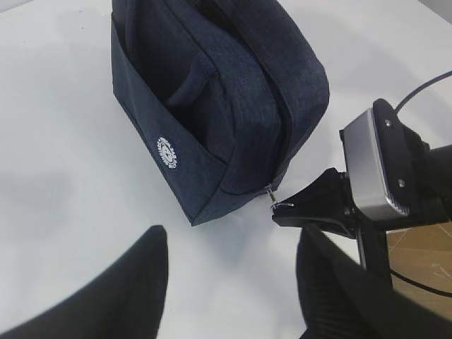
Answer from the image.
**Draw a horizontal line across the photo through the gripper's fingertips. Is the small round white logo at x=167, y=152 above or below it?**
above

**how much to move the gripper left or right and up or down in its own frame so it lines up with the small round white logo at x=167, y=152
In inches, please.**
left: 2.3 in / down: 1.6 in

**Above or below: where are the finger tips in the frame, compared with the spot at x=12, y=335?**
above

